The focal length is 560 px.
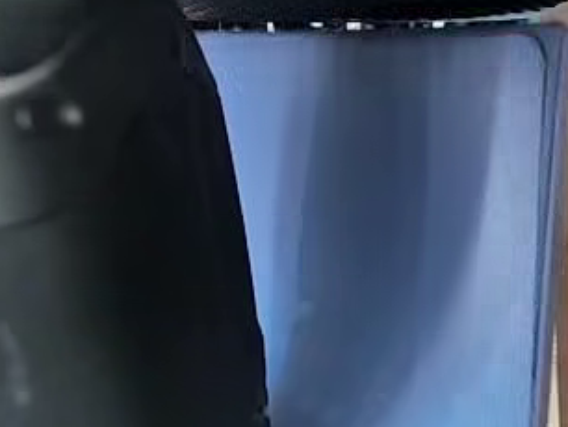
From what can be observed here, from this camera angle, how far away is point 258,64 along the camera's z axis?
0.080m

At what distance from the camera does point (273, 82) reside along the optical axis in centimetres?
8.0

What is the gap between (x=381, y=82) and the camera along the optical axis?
7.8 centimetres

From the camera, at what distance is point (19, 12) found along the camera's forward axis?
51 millimetres

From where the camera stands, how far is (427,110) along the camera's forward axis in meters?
0.077

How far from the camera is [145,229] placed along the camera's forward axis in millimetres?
56

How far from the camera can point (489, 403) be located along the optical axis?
0.084m

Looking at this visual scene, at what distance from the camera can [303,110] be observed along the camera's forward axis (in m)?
0.080

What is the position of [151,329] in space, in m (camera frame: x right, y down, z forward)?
(-0.013, 0.011, 0.059)

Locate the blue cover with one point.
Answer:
(400, 296)

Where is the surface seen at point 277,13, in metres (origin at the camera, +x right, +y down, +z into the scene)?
(-0.001, -0.029, 0.081)
